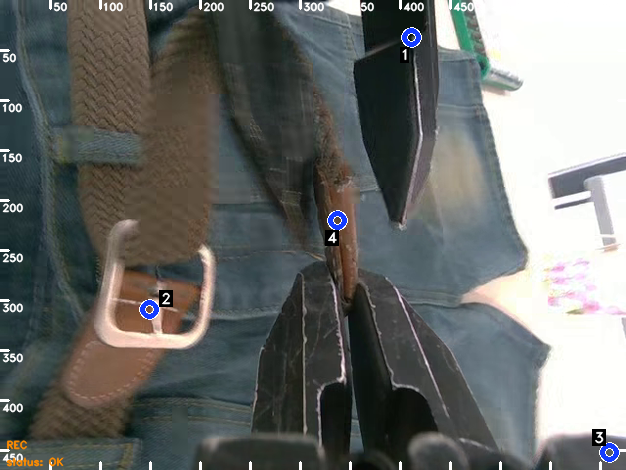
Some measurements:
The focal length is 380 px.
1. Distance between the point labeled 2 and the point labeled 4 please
about 106 millimetres
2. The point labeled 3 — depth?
about 49 millimetres
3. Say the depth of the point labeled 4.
about 86 millimetres
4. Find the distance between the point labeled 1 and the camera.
about 103 millimetres
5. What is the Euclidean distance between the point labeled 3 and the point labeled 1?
about 98 millimetres
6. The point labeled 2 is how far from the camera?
about 156 millimetres
